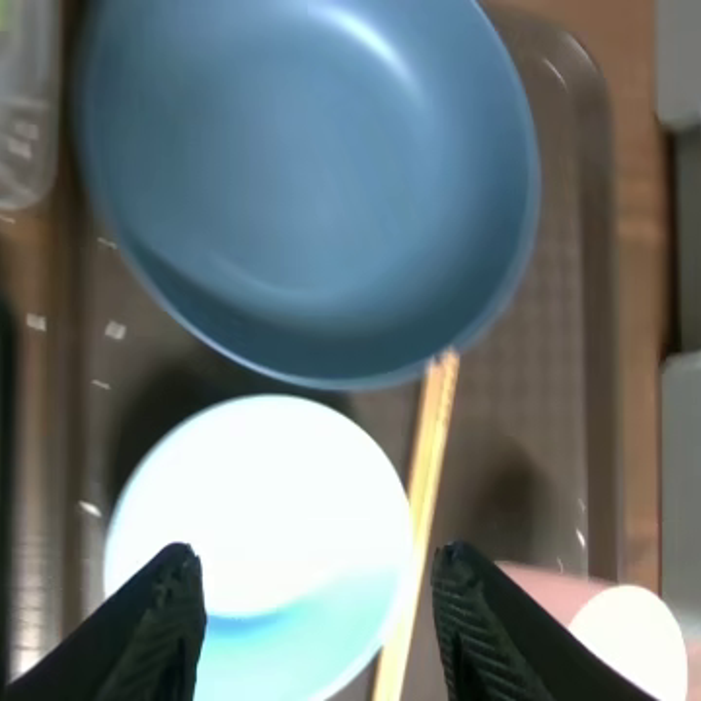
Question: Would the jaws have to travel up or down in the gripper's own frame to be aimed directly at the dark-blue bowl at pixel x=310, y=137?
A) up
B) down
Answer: A

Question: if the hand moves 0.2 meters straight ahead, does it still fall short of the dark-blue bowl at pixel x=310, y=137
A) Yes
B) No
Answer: A

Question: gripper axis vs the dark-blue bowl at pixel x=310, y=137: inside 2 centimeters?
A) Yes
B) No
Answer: B

